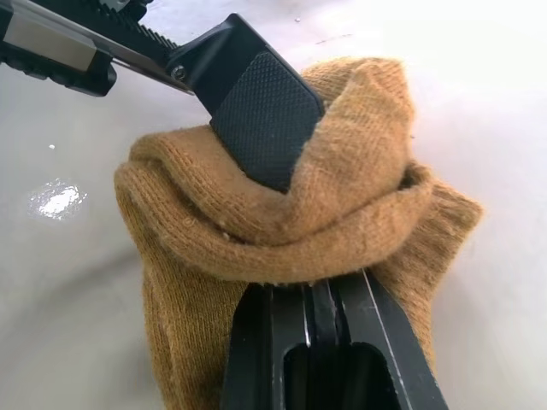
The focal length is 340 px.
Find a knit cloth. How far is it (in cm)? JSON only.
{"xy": [211, 232], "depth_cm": 6.6}
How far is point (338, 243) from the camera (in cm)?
6.1
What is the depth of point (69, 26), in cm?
8.8
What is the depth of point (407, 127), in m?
0.070
